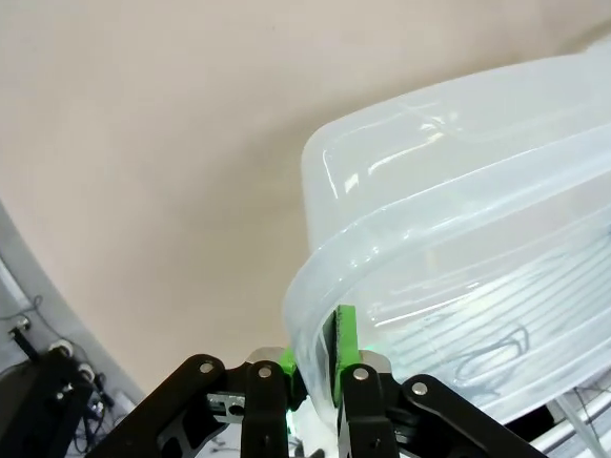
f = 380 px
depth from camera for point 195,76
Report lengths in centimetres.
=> 30.5 centimeters
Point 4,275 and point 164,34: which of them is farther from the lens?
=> point 4,275
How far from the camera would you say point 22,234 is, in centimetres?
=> 33.6 centimeters
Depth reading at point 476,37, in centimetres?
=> 31.1 centimeters
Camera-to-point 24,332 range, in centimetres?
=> 129.1 centimeters
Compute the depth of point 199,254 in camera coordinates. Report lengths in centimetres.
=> 36.1 centimeters
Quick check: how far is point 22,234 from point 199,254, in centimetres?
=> 20.8 centimeters
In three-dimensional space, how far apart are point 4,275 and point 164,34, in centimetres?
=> 147.2 centimeters
